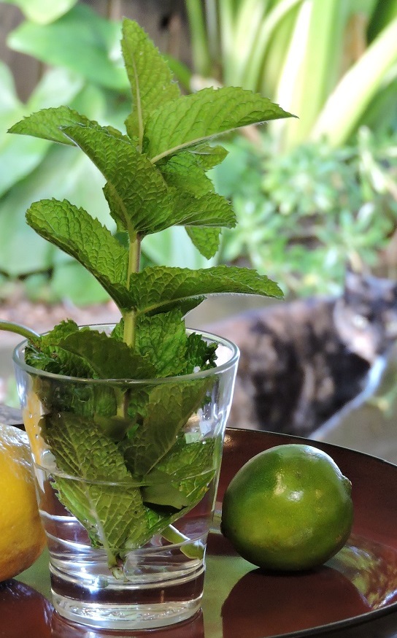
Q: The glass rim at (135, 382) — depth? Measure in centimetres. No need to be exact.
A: 45 cm
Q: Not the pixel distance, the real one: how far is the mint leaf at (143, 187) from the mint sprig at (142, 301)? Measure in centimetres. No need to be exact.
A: 4 cm
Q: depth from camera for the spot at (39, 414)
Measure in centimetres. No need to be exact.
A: 48 cm
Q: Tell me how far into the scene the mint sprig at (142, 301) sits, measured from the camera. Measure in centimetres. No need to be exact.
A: 47 cm
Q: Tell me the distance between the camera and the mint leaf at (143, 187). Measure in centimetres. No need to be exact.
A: 46 cm
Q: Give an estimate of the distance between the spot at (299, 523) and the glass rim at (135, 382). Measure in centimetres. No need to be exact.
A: 11 cm
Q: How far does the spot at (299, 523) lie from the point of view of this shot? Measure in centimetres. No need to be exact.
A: 51 cm
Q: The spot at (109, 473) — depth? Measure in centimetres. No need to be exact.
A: 46 cm
